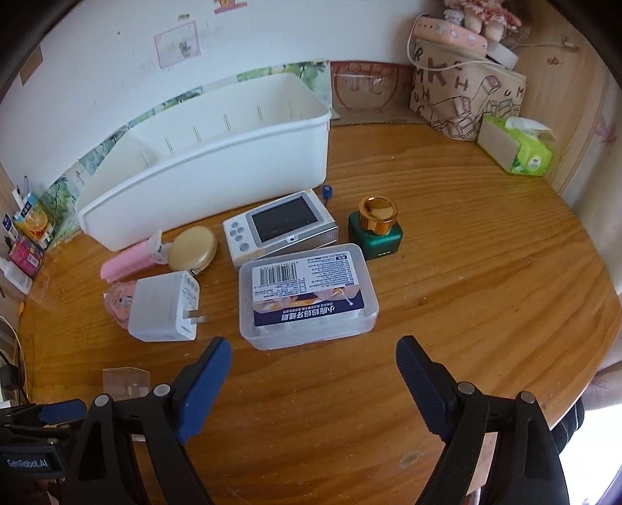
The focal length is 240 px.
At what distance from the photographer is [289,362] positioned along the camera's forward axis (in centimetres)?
16.3

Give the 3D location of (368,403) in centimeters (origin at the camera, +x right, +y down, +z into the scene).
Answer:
(3.6, 8.7, 14.4)

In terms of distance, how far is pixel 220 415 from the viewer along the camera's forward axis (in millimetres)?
144

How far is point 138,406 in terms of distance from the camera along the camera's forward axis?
0.056 meters

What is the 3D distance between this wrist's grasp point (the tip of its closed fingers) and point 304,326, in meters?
0.015

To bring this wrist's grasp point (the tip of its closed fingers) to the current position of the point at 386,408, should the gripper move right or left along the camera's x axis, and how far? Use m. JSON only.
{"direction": "right", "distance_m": 0.047}

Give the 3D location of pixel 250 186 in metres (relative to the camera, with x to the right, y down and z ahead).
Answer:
(-0.063, -0.087, 0.220)

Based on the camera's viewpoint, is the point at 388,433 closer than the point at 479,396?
No

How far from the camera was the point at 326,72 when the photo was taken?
301 millimetres

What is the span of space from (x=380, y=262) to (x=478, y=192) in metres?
0.184

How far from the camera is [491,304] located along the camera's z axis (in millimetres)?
169

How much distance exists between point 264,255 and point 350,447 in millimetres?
153

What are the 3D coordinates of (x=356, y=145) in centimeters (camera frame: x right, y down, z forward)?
(5.7, -17.9, 29.6)

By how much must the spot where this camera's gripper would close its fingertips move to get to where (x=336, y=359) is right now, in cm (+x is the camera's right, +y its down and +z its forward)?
(1.4, 2.3, 3.2)

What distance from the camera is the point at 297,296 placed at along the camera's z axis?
15.1cm

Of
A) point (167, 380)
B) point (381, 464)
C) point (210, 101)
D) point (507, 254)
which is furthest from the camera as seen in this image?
point (210, 101)

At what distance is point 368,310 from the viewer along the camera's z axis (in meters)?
0.143

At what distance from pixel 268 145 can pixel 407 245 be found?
15.2 centimetres

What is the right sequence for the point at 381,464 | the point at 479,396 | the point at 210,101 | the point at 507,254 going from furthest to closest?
1. the point at 210,101
2. the point at 507,254
3. the point at 381,464
4. the point at 479,396

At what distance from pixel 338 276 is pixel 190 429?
0.401 ft

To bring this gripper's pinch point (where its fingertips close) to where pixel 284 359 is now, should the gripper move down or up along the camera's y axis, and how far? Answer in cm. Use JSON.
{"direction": "down", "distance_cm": 2.4}

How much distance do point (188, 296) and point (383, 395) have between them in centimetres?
16.6

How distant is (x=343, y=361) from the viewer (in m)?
0.160

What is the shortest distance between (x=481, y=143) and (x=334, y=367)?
421 millimetres

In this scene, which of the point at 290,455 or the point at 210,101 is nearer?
the point at 290,455

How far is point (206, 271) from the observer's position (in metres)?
0.208

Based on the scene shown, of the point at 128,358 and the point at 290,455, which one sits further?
the point at 128,358
